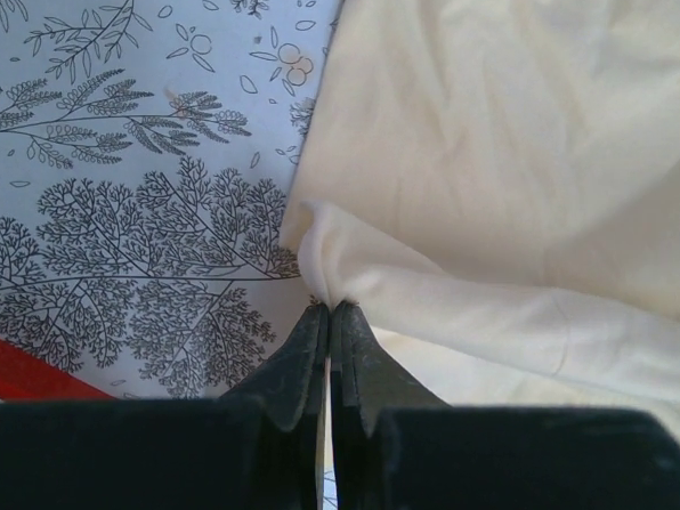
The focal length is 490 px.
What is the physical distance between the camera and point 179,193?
207mm

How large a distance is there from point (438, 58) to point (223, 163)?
0.111m

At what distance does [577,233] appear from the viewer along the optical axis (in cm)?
26.1

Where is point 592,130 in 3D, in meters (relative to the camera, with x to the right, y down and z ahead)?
(0.133, -0.065, 0.256)

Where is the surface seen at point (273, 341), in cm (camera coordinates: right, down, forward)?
(-3.1, 4.0, 22.8)

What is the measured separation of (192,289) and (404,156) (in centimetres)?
11.4

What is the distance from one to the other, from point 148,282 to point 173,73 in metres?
0.087

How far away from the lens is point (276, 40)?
0.687ft

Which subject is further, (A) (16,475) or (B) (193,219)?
(B) (193,219)

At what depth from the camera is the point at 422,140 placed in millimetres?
233

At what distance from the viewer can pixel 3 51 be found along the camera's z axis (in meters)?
0.183

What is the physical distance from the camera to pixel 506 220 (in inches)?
9.82

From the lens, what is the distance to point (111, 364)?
210mm

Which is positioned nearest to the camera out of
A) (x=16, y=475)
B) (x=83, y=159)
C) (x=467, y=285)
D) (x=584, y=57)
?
(x=16, y=475)

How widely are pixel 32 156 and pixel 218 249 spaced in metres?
0.080

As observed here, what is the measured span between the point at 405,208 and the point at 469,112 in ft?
0.185

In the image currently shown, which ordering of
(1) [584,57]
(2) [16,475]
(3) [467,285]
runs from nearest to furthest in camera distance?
1. (2) [16,475]
2. (3) [467,285]
3. (1) [584,57]

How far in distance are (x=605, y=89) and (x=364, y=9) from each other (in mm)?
134

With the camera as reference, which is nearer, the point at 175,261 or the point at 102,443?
the point at 102,443

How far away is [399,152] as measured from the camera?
0.231 m

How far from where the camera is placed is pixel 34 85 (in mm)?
187

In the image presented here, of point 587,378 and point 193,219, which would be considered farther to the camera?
point 587,378

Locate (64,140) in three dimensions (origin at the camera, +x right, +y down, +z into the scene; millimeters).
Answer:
(-109, -45, 193)
